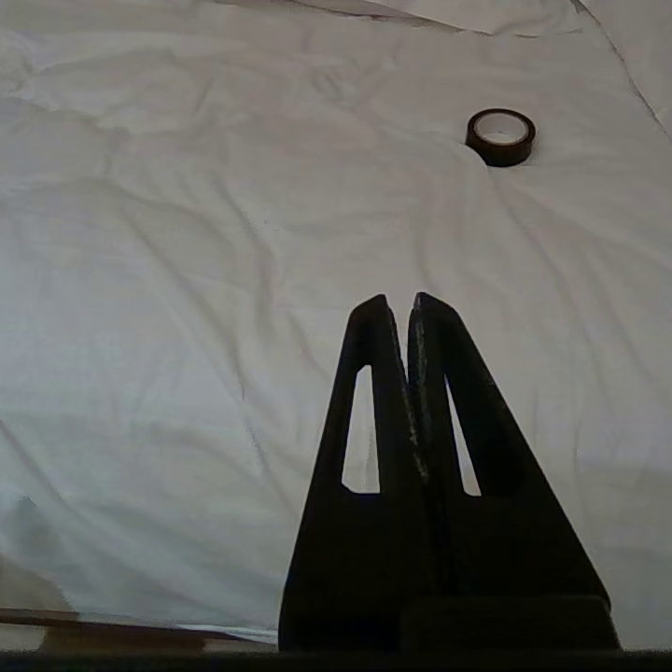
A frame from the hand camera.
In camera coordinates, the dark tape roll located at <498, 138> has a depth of 0.47 meters.
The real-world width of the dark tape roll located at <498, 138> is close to 0.05 meters.
